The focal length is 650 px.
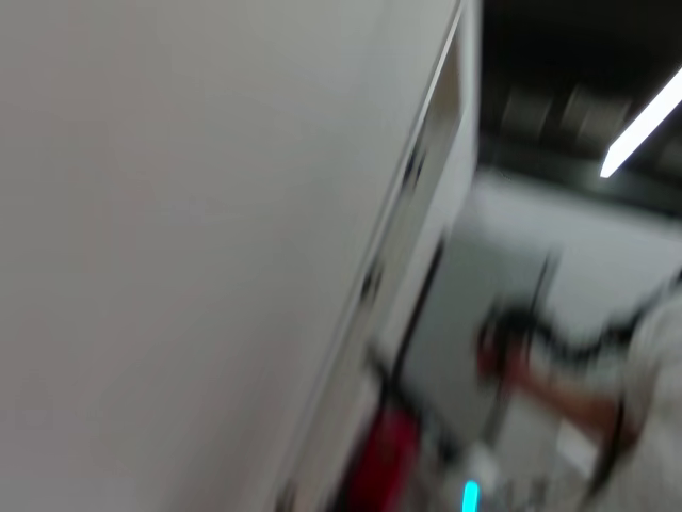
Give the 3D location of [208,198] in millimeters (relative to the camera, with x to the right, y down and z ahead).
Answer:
(-90, -43, 466)

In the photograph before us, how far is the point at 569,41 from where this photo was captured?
2639 mm

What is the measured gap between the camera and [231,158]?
1.581 ft

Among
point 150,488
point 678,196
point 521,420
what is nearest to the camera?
point 150,488

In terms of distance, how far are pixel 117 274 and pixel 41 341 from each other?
0.203 ft

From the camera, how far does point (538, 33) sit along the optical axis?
8.718 feet

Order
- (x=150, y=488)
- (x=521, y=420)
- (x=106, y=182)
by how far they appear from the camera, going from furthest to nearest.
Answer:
(x=521, y=420) > (x=150, y=488) > (x=106, y=182)

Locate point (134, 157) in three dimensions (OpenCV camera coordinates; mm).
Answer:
(-114, -58, 374)

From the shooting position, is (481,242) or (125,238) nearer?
(125,238)

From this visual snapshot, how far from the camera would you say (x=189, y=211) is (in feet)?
1.468

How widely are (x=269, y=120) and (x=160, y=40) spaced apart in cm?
16.2

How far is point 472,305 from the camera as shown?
7.786ft

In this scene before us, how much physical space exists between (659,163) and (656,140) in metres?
0.105

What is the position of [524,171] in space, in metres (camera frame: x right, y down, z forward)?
(0.827, -0.380, 2.825)

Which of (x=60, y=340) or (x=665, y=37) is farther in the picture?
(x=665, y=37)

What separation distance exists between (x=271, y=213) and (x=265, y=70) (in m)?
0.136

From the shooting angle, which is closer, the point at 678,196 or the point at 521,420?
the point at 521,420

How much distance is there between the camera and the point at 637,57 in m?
2.599

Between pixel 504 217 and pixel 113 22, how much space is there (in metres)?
2.350

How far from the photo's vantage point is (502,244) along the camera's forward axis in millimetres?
2483

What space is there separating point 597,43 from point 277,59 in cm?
247.1

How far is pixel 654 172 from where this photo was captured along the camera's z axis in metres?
2.769

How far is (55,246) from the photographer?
338mm
